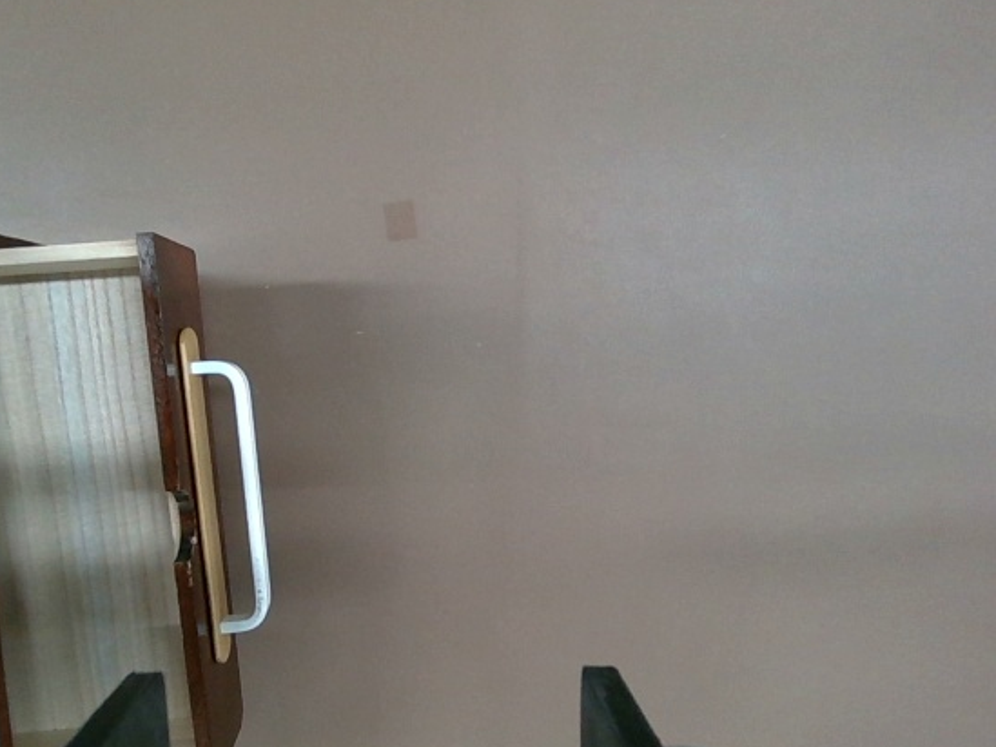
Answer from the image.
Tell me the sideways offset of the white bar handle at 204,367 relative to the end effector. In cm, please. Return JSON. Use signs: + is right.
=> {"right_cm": -11.2}
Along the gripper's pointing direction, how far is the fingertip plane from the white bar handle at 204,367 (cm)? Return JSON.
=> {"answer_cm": 25.6}
